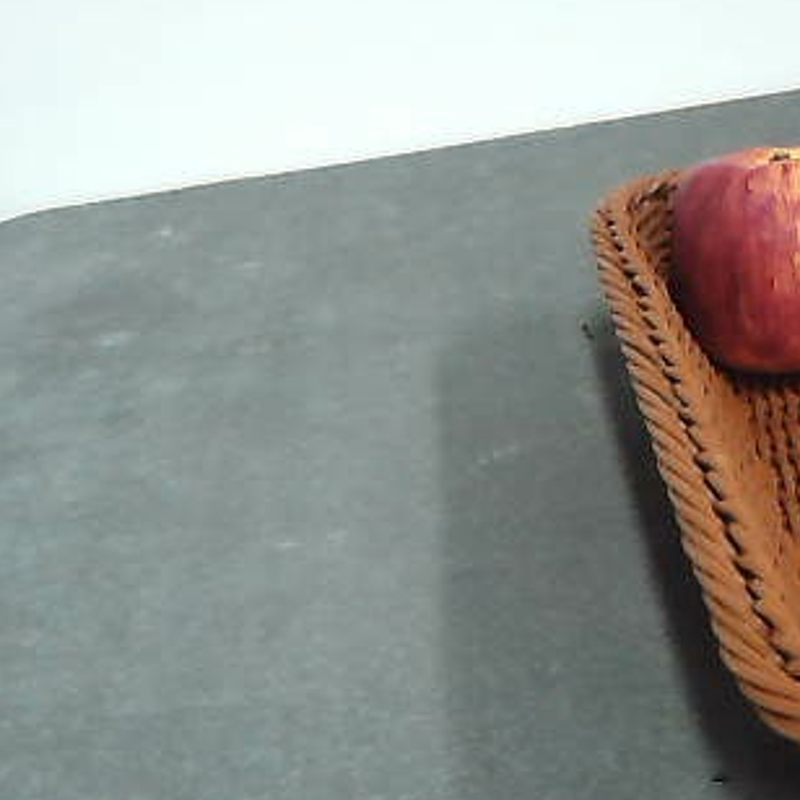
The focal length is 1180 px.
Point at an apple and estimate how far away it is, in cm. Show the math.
Location: (788, 232)
Edges: (785, 149), (785, 370)
Size in pixels = 370 - 149 = 221 px
Actual size: about 6.7 cm
Distance = focal length * actual size / size in pixels = 1180 * 6.7 / 221 = 35.8 cm
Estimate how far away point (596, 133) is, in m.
0.68
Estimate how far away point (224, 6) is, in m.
0.66
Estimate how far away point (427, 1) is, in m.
0.66
